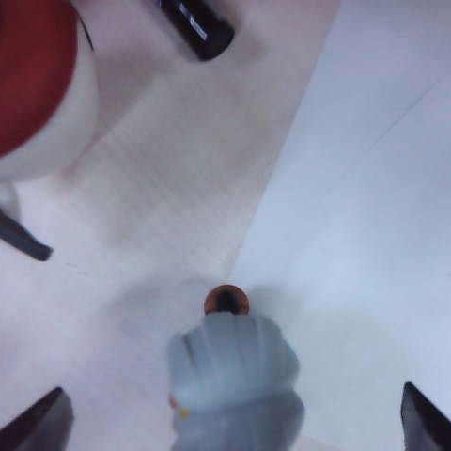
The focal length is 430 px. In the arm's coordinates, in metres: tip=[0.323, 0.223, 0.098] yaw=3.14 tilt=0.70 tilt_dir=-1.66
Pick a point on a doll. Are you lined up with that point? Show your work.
Doll: pixel (235, 385)
Going straight down, the gripper lands at: (238, 385)
Offset right in the picture ≈ -0.001 m
Offset up in the picture ≈ 0.000 m
Picture right, in the arm's axes = (cos(yaw), sin(yaw)) = (cos(3.14), sin(3.14)) = (-1.000, 0.002)
Picture up, in the arm's axes = (-sin(yaw), cos(yaw)) = (-0.002, -1.000)
Move = offset right × picture right + offset up × picture up = -0.001 × (-1.000, 0.002) + 0.000 × (-0.002, -1.000) = (0.001, 0.000) m
Goal = tip + move = (0.323, 0.223) + (0.001, 0.000) = (0.324, 0.223) m
Length of the move = √(0.001² + 0.000²) = 0.001 m
Lined up (within 0.02 m)? 0.001 < 0.02, so yes
